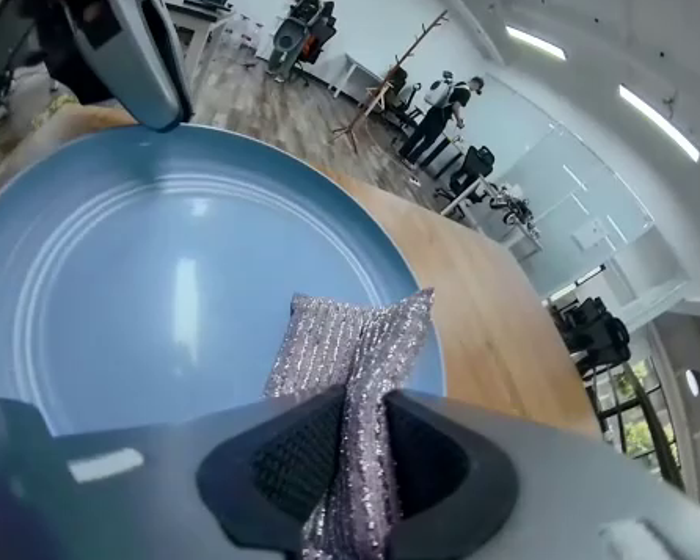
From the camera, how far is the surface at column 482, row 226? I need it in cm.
381.6 centimeters, roughly.
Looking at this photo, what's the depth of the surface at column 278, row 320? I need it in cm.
Roughly 12.8 centimeters from the viewpoint.
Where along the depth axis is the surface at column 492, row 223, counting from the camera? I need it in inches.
It's roughly 145.1 inches from the lens.
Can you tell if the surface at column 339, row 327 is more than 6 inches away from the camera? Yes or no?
no
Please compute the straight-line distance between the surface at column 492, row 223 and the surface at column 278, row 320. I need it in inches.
Straight line: 175.9 inches.
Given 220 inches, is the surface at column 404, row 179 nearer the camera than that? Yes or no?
yes
